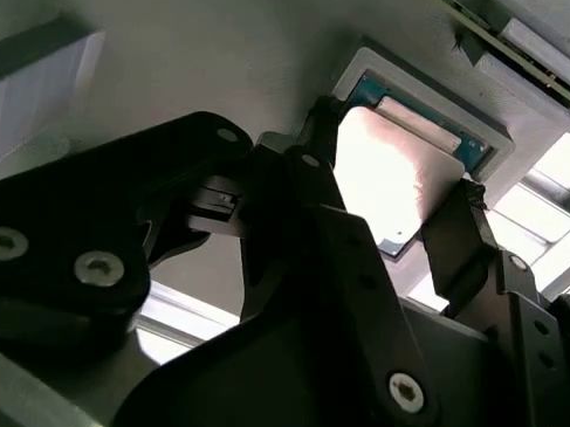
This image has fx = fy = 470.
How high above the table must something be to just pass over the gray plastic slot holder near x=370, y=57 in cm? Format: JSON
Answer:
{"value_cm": 1.6}
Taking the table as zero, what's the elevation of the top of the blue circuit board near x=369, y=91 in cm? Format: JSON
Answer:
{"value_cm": 1.6}
